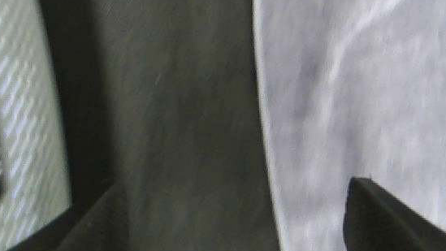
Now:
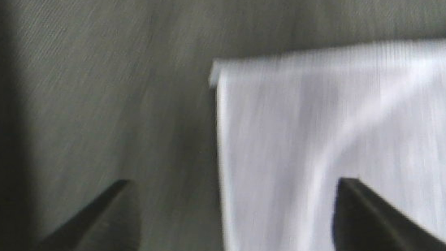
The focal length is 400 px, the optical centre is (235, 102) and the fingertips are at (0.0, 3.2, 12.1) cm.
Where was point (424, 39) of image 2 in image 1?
out of view
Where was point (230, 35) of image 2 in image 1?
out of view
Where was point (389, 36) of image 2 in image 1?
out of view
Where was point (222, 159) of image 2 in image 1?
[257, 43]
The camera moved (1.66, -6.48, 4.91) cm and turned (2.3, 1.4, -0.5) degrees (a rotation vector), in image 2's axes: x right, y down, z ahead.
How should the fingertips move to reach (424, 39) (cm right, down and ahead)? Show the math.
Match in image 1: out of view, so can't triangulate
Depth ≈ 25.9 cm
Right of the camera ≈ 12.1 cm
Down from the camera ≈ -4.0 cm
Offset = (right, down, depth) - fingertips = (12.1, -4.0, 25.9) - (0.0, 3.2, 12.1) = (12.1, -7.2, 13.8) cm
Between the fingers? no
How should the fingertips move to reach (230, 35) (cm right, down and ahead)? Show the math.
Match in image 1: out of view, so can't triangulate
Depth ≈ 25.3 cm
Right of the camera = (x - centre x) * depth / focal length = (230 - 235) * 25.3 / 400 = -0.3 cm
Down from the camera = (y - centre y) * depth / focal length = (35 - 102) * 25.3 / 400 = -4.2 cm
Offset = (right, down, depth) - fingertips = (-0.3, -4.2, 25.3) - (0.0, 3.2, 12.1) = (-0.3, -7.4, 13.2) cm
Between the fingers? no
